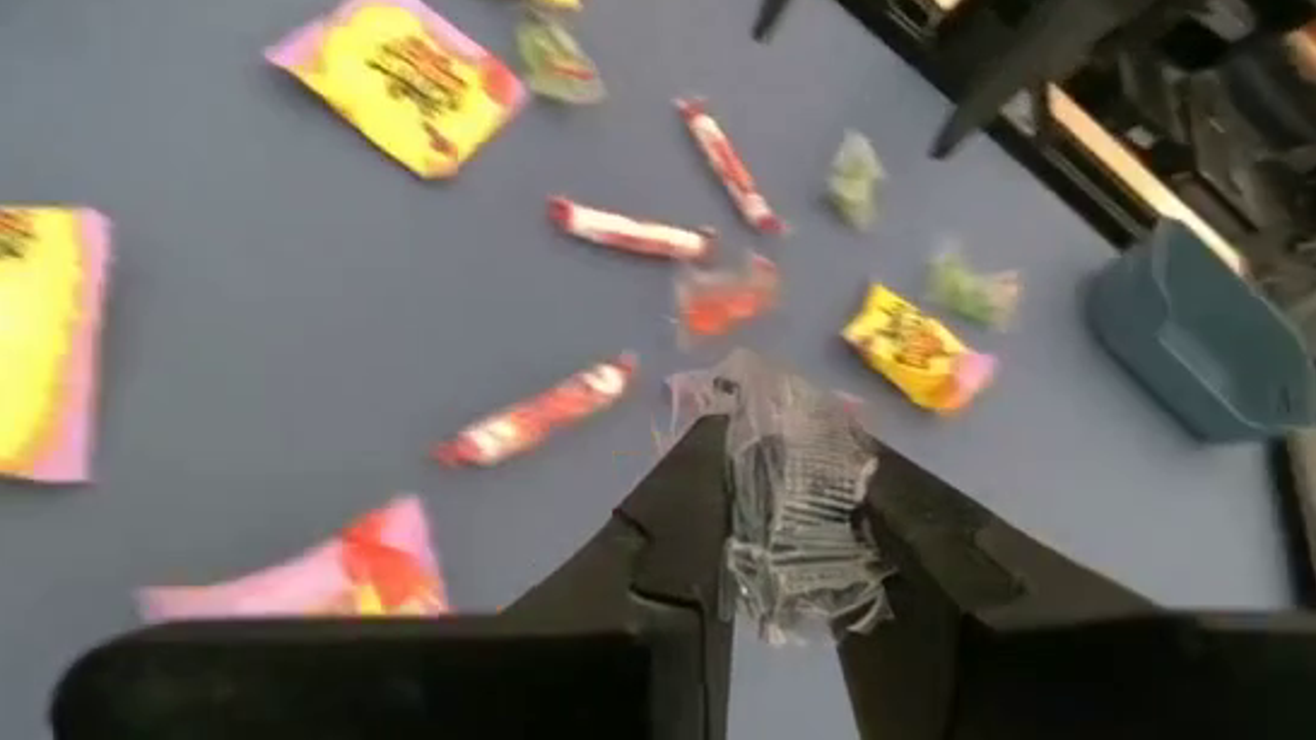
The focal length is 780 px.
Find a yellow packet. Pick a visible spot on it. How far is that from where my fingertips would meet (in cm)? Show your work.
Where the fingertips would meet: at (770, 442), depth ≈ 10.9 cm
Yellow packet: at (907, 343), depth ≈ 38.7 cm
Ahead = object depth − fingertip depth = 38.7 − 10.9 = 27.8 cm
Right of the fingertips ≈ 9.5 cm
Down from the fingertips ≈ -0.1 cm
Total distance = √(ahead² + right² + down²) = √(27.8² + 9.5² + (-0.1)²) = 29.4 cm
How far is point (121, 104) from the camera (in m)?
0.253
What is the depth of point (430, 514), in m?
0.242
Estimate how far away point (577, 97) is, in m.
0.355
